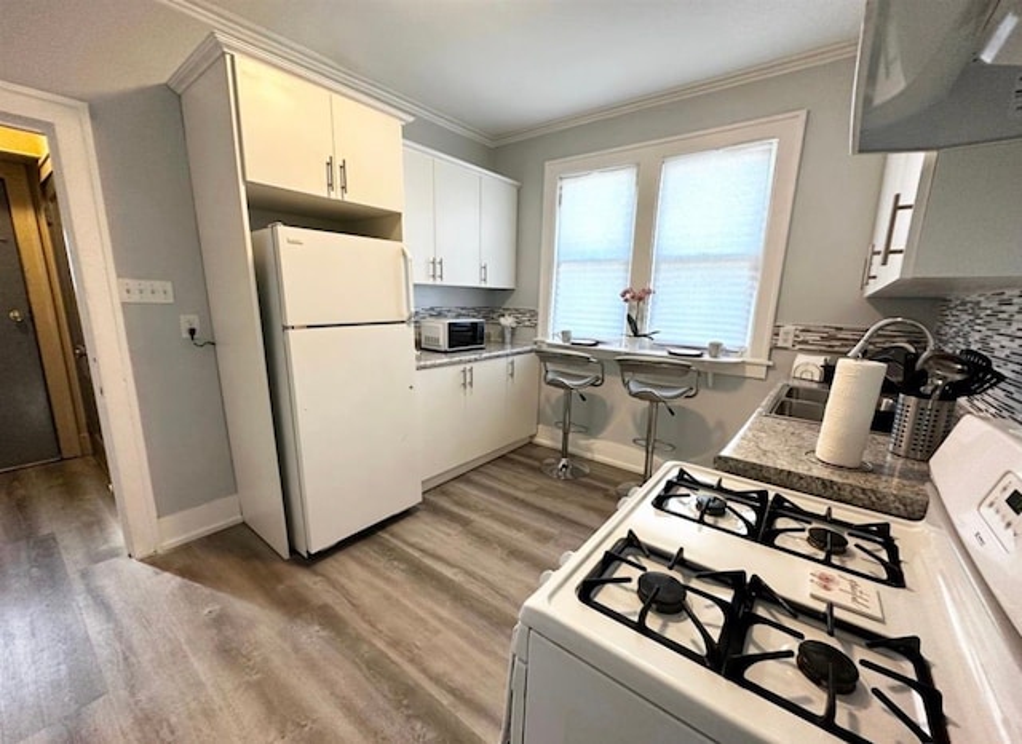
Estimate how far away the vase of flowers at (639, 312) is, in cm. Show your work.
Edges: (632, 287), (637, 337)
Physical span ≈ 38.9 cm
Span in the image = √((637 − 632)² + (337 − 287)²) = 50 px
Focal length ≈ 390 px
Distance from the camera = focal length × physical span / span in the image = 390 × 38.9 / 50 = 303.4 cm
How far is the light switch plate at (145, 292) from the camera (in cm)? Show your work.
Edges: (118, 290), (174, 291)
Physical span ≈ 27.3 cm
Span in the image = √((174 − 118)² + (291 − 290)²) = 56 px
Distance from the camera = focal length × physical span / span in the image = 390 × 27.3 / 56 = 190.1 cm
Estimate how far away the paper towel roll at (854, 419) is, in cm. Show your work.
Edges: (865, 359), (836, 466)
Physical span ≈ 28.3 cm
Span in the image = √((865 − 836)² + (466 − 359)²) = 111 px
Distance from the camera = focal length × physical span / span in the image = 390 × 28.3 / 111 = 99.4 cm
